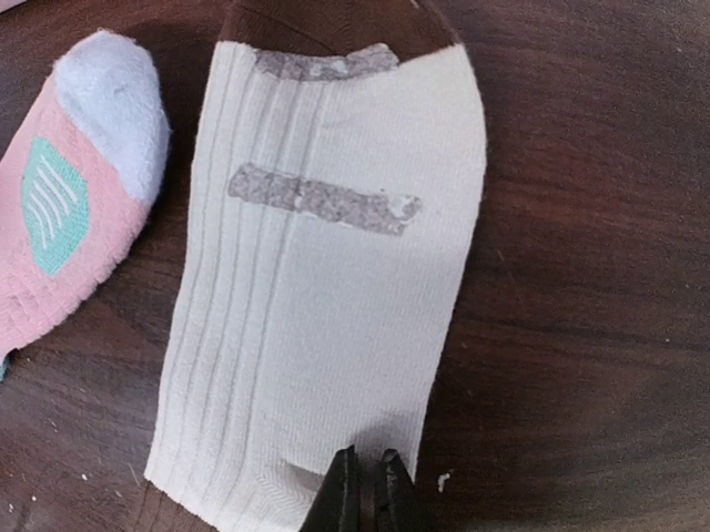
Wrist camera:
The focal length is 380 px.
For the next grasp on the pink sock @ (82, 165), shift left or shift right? Left!
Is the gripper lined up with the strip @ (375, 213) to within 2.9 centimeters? No
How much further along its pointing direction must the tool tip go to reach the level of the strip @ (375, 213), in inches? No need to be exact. Around 1 inch forward.
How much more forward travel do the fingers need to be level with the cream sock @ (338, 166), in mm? 35 millimeters ahead.
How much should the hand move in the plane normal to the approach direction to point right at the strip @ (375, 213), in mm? Go 2 millimeters right and 61 millimeters up.
